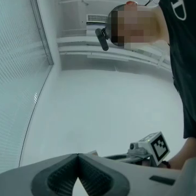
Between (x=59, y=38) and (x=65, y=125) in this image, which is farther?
(x=59, y=38)

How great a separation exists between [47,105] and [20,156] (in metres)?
0.647

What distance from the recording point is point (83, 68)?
1.464m

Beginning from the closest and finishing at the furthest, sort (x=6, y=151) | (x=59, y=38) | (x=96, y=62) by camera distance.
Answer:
(x=6, y=151) < (x=59, y=38) < (x=96, y=62)

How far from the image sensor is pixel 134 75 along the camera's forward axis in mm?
1559

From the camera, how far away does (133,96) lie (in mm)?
1232

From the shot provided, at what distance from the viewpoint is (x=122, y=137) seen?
0.850 metres

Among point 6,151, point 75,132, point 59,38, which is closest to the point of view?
point 6,151

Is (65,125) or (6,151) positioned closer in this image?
(6,151)

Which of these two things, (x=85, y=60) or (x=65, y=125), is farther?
(x=85, y=60)

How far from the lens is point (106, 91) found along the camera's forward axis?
3.928ft

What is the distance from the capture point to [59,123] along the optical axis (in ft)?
2.648

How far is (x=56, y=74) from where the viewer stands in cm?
115.4

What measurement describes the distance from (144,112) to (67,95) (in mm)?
1087

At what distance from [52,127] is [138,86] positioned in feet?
4.769

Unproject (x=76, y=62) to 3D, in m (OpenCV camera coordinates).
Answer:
(-0.395, -0.706, 1.548)

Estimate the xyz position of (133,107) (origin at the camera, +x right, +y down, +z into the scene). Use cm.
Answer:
(48.0, 11.3, 111.9)

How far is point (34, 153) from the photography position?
1.645ft

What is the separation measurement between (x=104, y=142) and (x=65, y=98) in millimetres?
729

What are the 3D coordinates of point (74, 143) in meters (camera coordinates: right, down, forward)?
(-0.218, 0.464, 0.714)

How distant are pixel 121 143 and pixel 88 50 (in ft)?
4.619

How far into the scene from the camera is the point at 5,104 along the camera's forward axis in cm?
30.4

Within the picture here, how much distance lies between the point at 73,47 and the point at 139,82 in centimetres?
125.6
